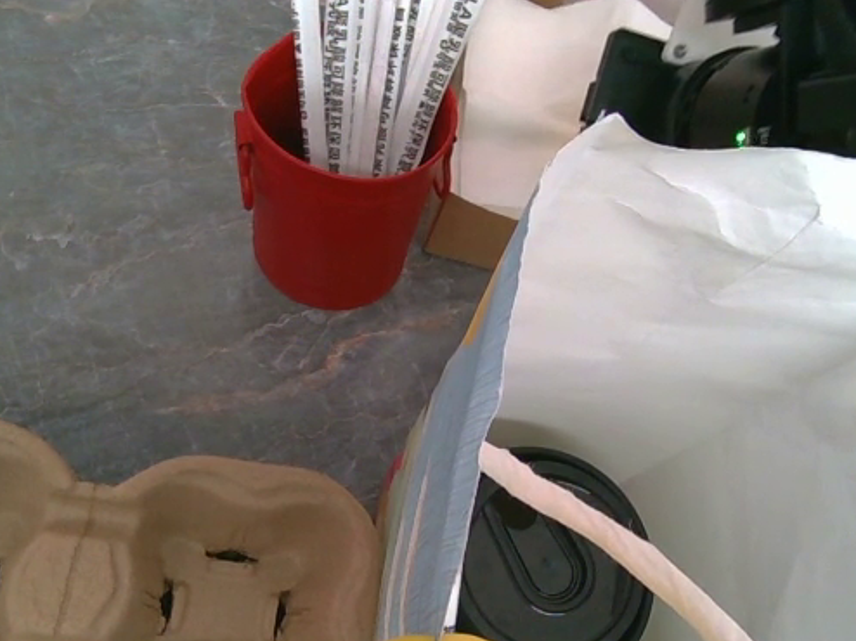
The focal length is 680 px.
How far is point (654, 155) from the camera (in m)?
0.136
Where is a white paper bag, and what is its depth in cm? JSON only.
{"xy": [713, 293], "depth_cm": 18.0}
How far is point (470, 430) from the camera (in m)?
0.106
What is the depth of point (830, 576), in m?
0.192
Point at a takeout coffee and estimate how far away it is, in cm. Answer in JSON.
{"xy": [553, 553], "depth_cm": 25.0}
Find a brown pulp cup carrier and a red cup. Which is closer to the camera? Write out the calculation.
Brown pulp cup carrier: pixel (89, 588), depth ≈ 22.7 cm
Red cup: pixel (335, 215), depth ≈ 32.3 cm
Comparison: 22.7 < 32.3
Closer: brown pulp cup carrier
